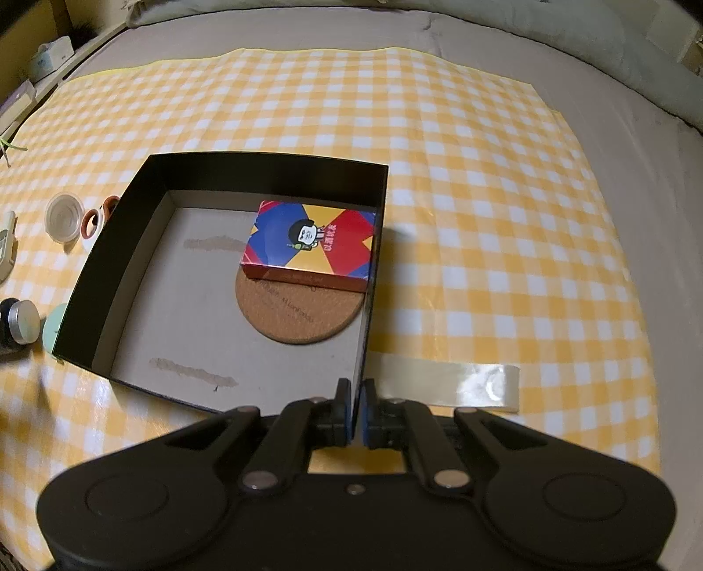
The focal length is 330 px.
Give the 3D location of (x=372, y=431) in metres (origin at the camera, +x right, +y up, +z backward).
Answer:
(0.004, -0.039, -0.094)

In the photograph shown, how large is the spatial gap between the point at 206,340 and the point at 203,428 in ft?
0.438

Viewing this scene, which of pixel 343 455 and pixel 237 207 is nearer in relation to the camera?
pixel 343 455

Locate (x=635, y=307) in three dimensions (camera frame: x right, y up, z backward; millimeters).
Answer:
(257, -3, -222)

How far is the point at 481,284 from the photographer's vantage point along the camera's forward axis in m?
0.223

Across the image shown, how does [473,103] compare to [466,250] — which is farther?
[473,103]

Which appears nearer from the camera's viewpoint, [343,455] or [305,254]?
[343,455]

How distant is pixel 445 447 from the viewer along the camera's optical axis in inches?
2.77

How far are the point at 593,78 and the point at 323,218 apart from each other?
0.776 meters

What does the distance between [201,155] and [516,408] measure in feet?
0.907

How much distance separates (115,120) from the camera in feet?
1.015

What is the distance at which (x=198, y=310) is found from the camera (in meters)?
0.207

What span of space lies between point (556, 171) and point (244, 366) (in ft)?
1.161

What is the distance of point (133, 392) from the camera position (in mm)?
181

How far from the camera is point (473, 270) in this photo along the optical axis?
0.227m

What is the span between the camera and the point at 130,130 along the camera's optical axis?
30.0 centimetres

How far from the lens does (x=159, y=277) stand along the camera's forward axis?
0.710 feet

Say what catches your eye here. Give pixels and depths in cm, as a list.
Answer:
- black open-topped cardboard box [264, 169]: 21.2 cm
- round cork coaster [299, 314]: 20.2 cm
- colourful card box [310, 240]: 20.2 cm
